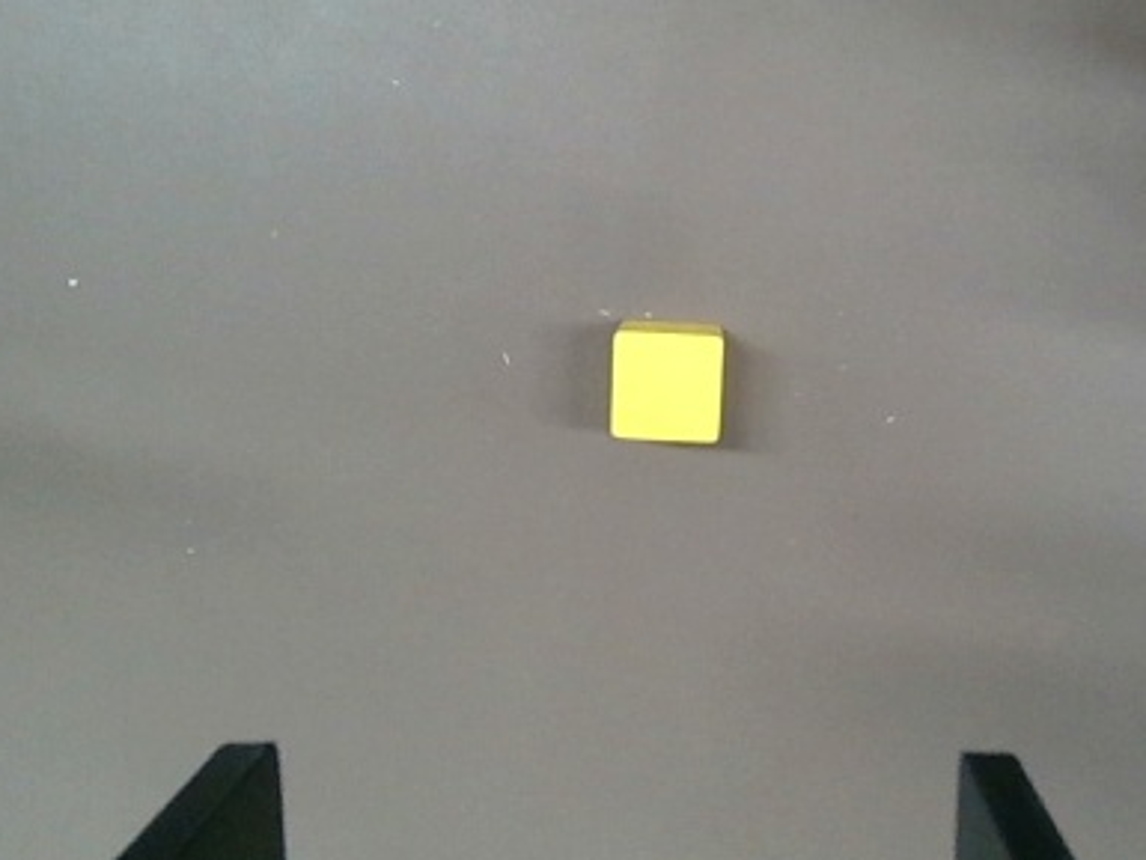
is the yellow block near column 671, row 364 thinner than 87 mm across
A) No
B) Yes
B)
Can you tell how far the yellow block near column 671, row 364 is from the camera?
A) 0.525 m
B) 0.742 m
A)
